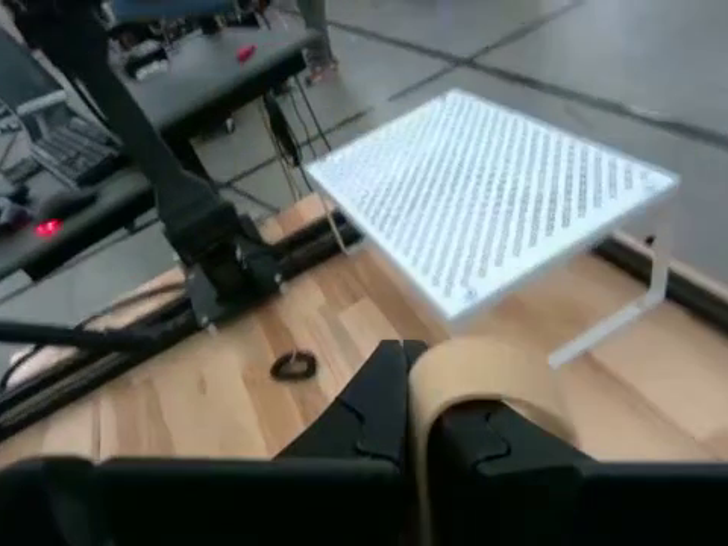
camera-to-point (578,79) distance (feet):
8.5
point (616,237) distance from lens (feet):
1.8
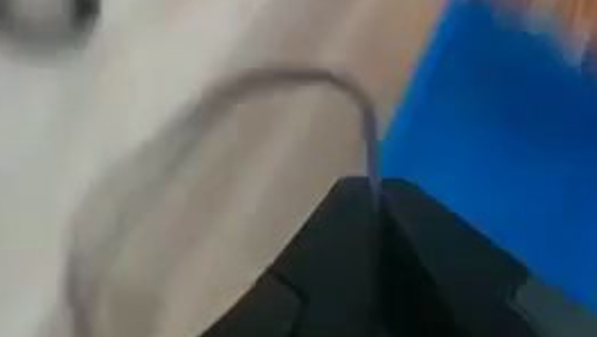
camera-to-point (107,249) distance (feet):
0.9
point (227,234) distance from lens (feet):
1.0
